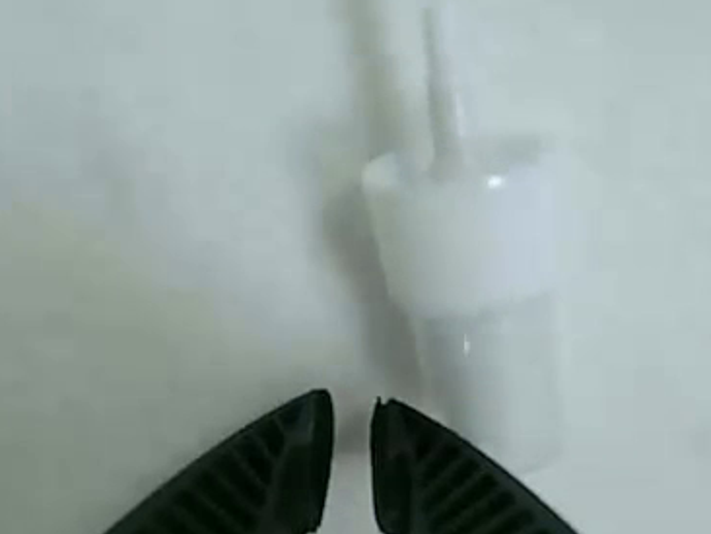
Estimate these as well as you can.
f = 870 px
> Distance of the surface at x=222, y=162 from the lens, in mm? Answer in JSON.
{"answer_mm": 134}
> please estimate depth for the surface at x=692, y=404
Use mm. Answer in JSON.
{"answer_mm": 158}
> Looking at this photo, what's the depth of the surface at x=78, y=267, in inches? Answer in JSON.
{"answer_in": 5.3}
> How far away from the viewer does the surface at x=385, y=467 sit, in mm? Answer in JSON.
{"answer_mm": 123}
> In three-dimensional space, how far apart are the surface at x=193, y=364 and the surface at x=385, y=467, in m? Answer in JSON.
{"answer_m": 0.036}
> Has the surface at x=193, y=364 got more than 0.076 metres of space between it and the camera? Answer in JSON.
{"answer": true}
